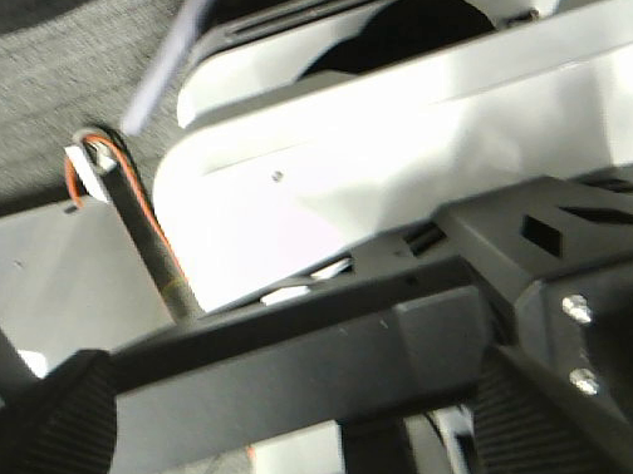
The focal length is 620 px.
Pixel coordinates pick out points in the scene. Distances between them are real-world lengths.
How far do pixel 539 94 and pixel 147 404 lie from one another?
289 mm

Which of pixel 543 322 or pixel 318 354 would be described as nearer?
pixel 543 322

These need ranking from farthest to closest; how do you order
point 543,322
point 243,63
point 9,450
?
point 243,63 → point 543,322 → point 9,450

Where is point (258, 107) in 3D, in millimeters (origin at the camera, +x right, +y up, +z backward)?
(-39, 86, -408)

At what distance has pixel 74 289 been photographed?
0.828 metres

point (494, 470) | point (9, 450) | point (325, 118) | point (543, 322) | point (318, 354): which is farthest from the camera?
point (325, 118)

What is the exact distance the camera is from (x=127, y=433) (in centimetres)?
32.7

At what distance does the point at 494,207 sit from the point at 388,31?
0.205m

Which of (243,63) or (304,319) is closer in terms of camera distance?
(304,319)

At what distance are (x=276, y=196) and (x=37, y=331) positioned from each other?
0.456 meters

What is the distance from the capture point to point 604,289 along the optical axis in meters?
0.251

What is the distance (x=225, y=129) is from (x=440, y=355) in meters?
0.196

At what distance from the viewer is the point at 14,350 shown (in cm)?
26.4

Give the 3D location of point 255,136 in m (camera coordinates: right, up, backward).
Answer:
(-0.040, 0.066, -0.401)

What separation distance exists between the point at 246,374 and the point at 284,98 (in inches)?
7.24

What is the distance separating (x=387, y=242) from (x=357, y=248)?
2.2 cm

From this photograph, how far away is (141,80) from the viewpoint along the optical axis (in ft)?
2.933

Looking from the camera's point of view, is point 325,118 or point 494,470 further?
point 325,118

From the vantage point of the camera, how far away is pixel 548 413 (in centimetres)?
9.5

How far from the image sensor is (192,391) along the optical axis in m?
0.317

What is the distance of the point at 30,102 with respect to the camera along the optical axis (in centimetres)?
92.7

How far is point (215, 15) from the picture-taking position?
0.806 metres

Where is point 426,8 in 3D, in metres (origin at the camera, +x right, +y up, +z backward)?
(0.088, 0.183, -0.499)
